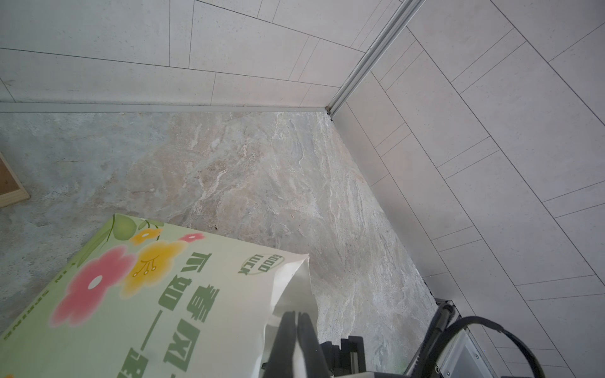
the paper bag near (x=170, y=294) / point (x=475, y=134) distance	73.1 centimeters
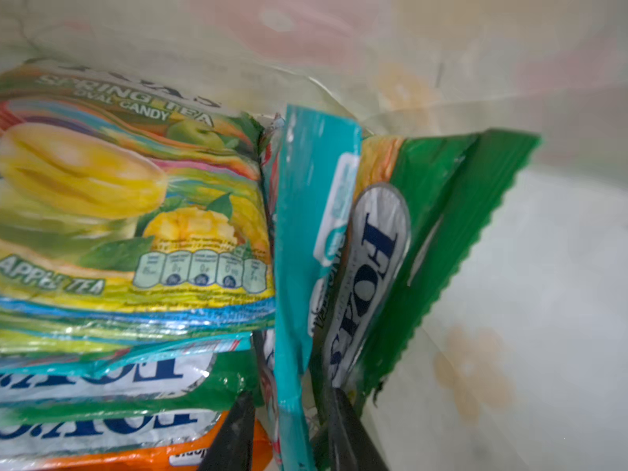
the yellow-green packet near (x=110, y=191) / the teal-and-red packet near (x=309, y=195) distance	7.3 centimeters
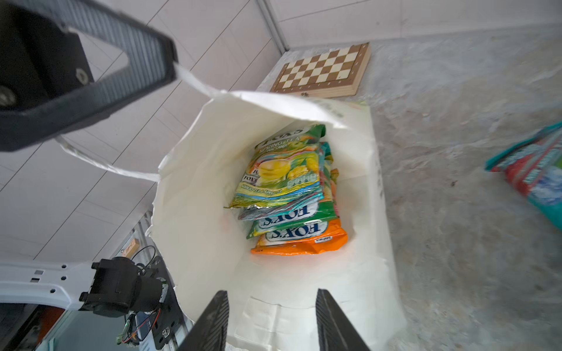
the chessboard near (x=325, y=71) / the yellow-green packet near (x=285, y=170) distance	33.5 centimeters
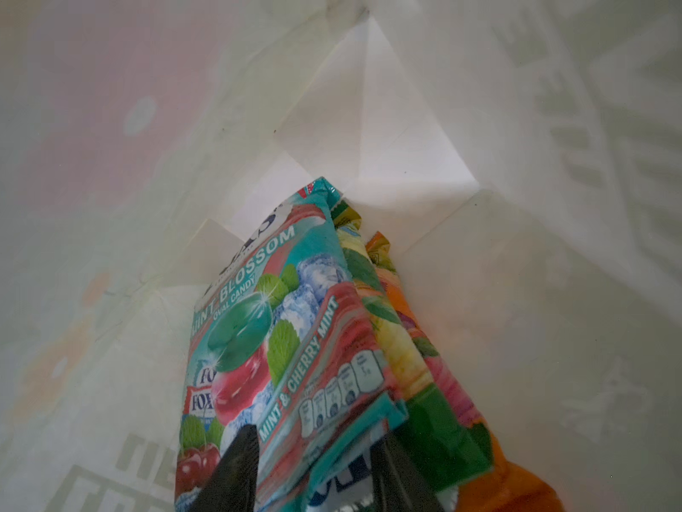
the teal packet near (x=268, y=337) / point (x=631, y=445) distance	16.1 centimeters
